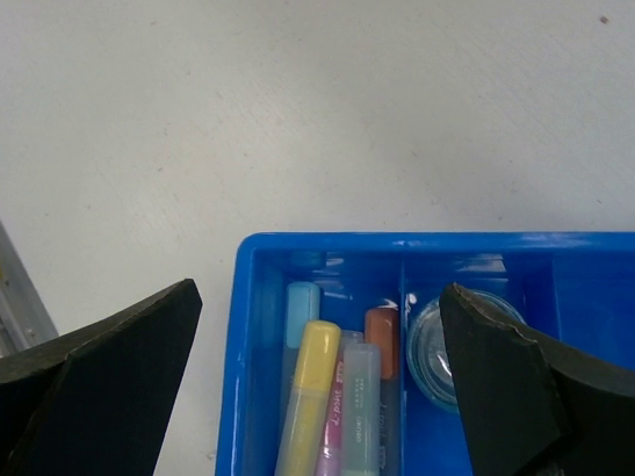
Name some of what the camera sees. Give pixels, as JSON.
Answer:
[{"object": "small clear round container", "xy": [431, 354]}]

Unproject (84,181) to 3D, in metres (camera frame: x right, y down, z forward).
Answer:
(-0.193, -0.047, 0.385)

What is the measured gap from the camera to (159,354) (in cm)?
12.0

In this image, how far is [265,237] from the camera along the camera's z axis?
253 mm

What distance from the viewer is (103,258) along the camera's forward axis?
1.191 feet

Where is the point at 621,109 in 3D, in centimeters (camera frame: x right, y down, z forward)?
(22.1, -9.4, 31.9)

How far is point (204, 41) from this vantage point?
1.312 ft

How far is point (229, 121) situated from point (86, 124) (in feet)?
0.425

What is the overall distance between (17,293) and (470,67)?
401 millimetres

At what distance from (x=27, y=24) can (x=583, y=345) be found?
1.788 feet

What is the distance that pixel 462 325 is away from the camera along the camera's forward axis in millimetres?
126

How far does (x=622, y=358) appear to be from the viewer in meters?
0.274

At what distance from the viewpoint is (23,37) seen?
43.8cm

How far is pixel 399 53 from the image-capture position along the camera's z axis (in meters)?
0.363

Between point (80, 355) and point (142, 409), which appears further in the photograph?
point (142, 409)

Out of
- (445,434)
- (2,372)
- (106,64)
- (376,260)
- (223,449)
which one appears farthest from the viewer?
(106,64)

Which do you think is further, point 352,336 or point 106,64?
point 106,64
